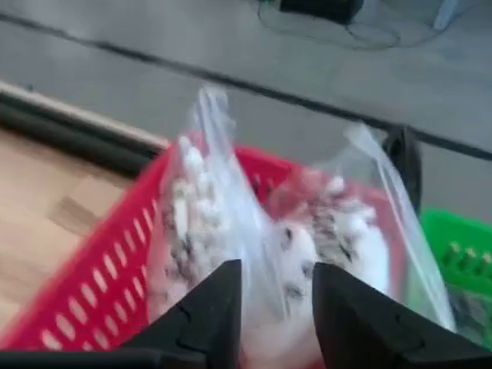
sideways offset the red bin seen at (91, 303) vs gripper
left: 6.7 centimetres
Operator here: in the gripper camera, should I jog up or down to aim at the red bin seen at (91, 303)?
down
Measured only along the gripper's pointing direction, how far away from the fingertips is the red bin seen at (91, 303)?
around 2.5 centimetres
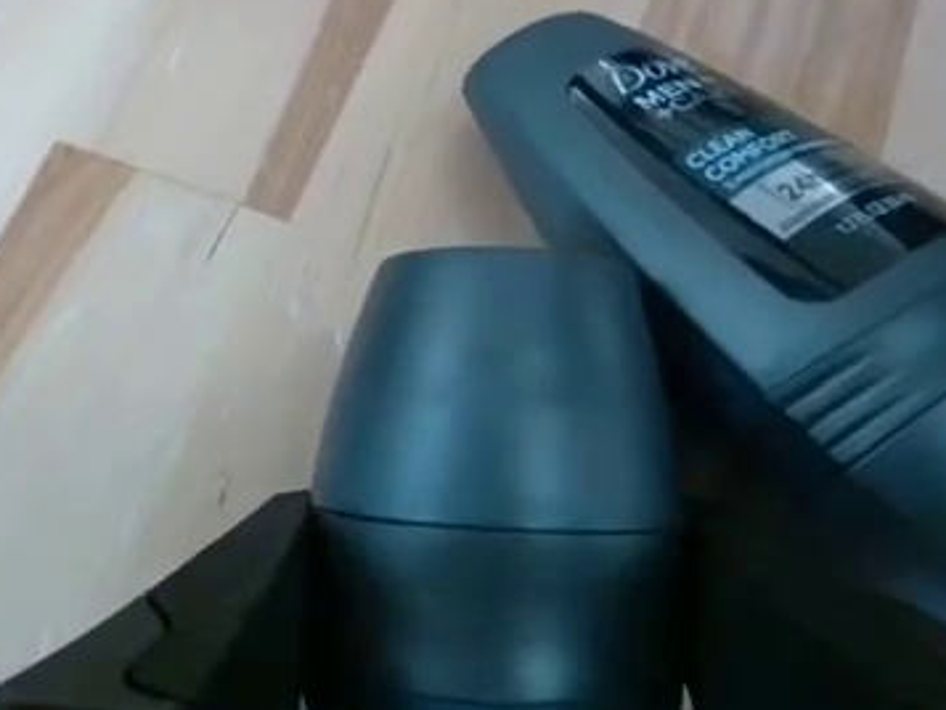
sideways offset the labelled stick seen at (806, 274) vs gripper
right: 3.2 centimetres
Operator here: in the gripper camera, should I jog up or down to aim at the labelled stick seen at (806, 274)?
up
